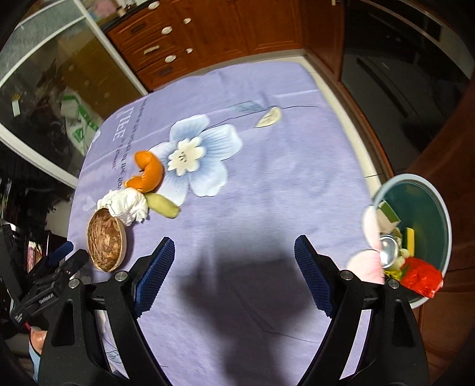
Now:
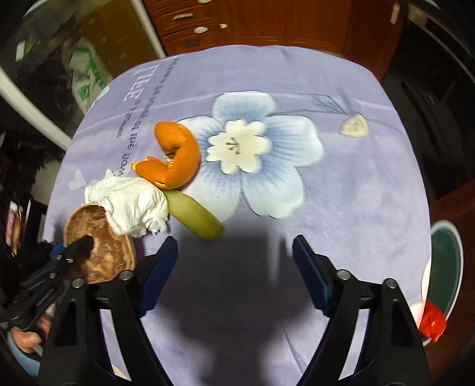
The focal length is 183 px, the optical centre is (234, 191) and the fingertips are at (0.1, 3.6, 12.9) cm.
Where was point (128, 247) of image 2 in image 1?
[123, 234]
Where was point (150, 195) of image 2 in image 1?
[134, 195]
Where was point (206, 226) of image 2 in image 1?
[170, 210]
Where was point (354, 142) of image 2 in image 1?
[267, 130]
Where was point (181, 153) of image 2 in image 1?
[147, 168]
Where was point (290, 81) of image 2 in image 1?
[223, 98]
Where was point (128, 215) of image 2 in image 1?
[120, 207]
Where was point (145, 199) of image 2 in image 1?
[131, 198]
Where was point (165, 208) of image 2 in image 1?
[144, 204]
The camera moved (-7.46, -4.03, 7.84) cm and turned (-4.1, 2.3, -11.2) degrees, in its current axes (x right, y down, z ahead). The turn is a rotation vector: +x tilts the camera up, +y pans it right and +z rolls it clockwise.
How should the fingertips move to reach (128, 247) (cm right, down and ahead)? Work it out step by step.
In image 1: (123, 234)
Lens distortion: too large to triangulate
Depth ~ 13.9 cm
Right of the camera ~ -9.6 cm
Down from the camera ~ 5.0 cm
From the fingertips = (right, down, depth) - fingertips = (-9.6, 5.0, 13.9) - (0.1, 3.6, 12.9) = (-9.7, 1.4, 1.0) cm
Between the fingers? no
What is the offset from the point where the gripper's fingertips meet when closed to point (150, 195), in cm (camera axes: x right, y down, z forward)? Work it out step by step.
In image 1: (134, 195)
Lens distortion: significant, but it mostly cancels in the depth
With the camera's turn undone = (134, 195) rotated by (4.1, -2.3, 11.2) degrees = (126, 161)
Disparity in y = 161 - 195 = -34 px
Pixels from centre = 161 - 191 = -30 px
Depth = (focal length * move down - pixels from centre * move ahead) / disparity = (183 * (-4.03) - (-30) * 7.84) / (-34) = (-737.49 - (-235.2)) / (-34) = -502.29 / (-34) = 14.8 cm
Right of the camera ~ -7.3 cm
Down from the camera ~ 0.3 cm
From the fingertips = (right, down, depth) - fingertips = (-7.3, 0.3, 14.8) - (0.1, 3.6, 12.9) = (-7.4, -3.3, 1.9) cm
Between the fingers? no
